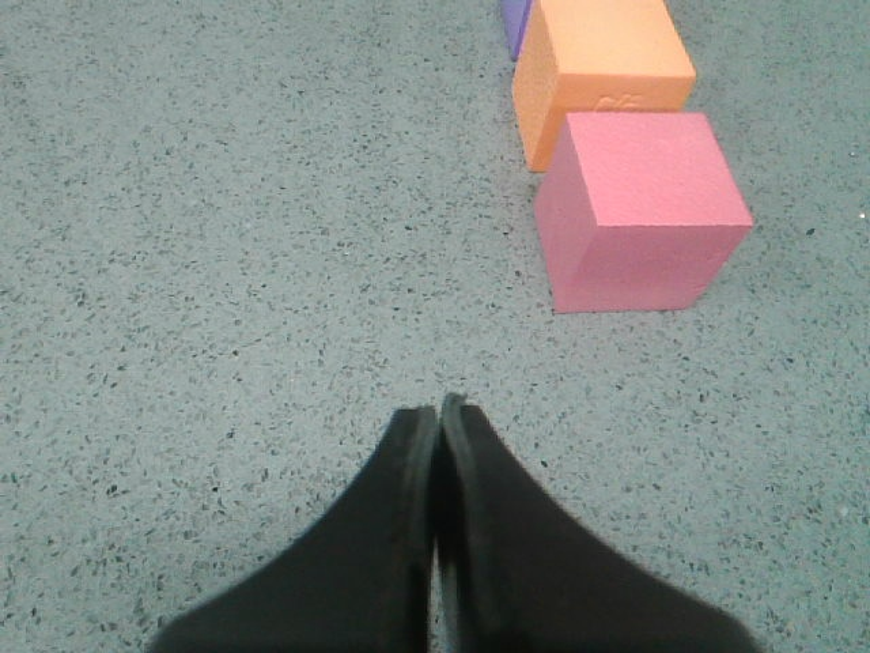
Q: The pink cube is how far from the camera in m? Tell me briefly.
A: The camera is separated from the pink cube by 0.240 metres.
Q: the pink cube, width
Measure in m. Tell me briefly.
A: Side to side, the width of the pink cube is about 0.088 metres.
